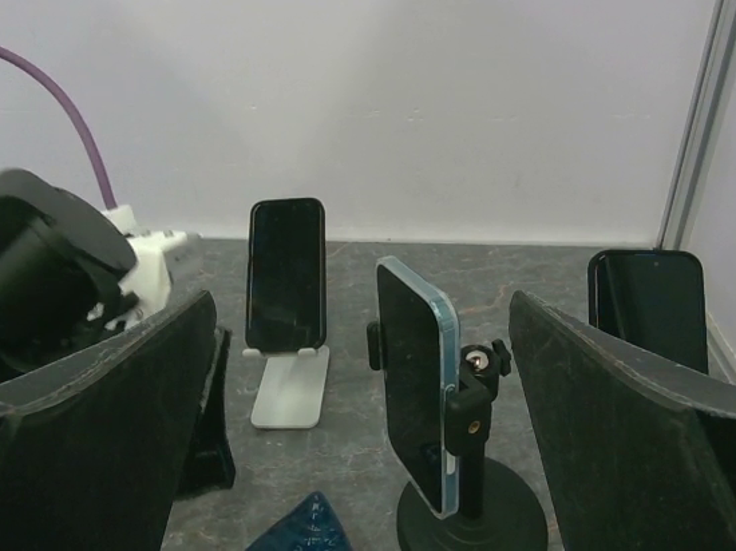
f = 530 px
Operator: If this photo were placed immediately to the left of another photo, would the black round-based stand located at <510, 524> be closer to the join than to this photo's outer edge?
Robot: Yes.
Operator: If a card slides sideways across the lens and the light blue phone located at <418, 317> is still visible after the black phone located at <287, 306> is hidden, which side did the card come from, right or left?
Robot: Left.
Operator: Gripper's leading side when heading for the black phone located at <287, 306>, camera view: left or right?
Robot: Left.
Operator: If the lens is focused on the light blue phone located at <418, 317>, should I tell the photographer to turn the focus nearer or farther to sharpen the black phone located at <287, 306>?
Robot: Farther.
